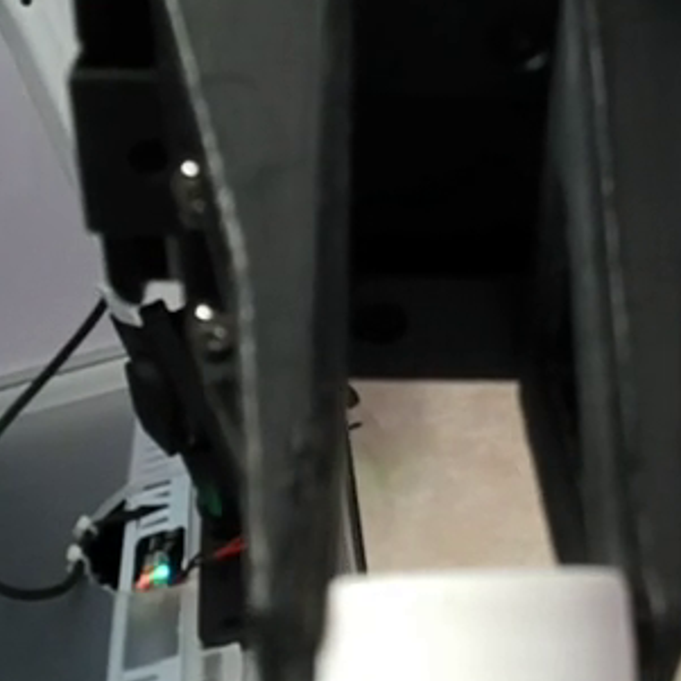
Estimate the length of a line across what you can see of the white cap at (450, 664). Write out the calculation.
True size ≈ 2.4 cm
Edges: (318, 670), (632, 658)
Size in the image = √((632 - 318)² + (670 - 658)²) = 314 px
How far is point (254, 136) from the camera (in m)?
0.11
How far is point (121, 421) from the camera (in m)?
0.72
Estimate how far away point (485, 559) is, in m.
0.55
